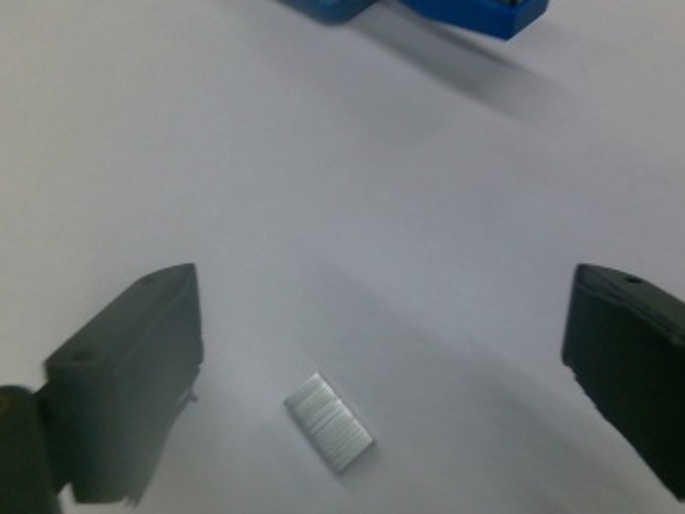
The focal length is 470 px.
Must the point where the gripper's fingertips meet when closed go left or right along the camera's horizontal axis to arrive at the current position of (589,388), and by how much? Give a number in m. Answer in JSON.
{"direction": "right", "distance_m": 0.038}

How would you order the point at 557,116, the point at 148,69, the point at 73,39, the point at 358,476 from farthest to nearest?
the point at 73,39 > the point at 148,69 > the point at 557,116 > the point at 358,476

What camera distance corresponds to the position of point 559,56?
0.609ft

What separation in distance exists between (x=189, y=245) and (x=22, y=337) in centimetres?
6.3

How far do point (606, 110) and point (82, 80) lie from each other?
0.229 m

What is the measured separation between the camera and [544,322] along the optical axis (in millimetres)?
136

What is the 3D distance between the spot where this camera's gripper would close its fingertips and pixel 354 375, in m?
0.037

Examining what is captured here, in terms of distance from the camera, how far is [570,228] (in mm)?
149

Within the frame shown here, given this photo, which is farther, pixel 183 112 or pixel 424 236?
pixel 183 112

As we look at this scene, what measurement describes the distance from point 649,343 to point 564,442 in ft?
0.198

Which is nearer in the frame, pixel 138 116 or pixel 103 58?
pixel 138 116

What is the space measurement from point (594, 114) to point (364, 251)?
9.9 cm

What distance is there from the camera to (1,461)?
0.161 feet

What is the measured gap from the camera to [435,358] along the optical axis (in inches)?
5.34

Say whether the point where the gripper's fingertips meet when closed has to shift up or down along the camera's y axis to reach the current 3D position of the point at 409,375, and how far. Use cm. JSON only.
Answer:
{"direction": "down", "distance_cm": 2.8}

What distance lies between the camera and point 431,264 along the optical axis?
15.0 cm

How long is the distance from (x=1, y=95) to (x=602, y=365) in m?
0.273

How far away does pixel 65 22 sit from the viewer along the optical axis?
0.806 feet

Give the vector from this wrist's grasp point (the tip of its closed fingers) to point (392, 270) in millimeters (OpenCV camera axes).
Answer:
(8, -2, 38)

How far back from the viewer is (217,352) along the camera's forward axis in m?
0.145

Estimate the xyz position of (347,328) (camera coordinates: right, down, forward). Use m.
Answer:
(0.002, 0.022, 0.143)

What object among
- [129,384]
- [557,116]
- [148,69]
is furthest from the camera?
[148,69]

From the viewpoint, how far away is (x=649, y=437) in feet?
0.241

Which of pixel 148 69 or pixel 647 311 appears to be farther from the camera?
pixel 148 69

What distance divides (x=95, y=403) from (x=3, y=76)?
0.804ft

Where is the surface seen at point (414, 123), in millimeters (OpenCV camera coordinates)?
(28, -51, 179)

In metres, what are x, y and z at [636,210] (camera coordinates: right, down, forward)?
(0.094, -0.015, 0.149)
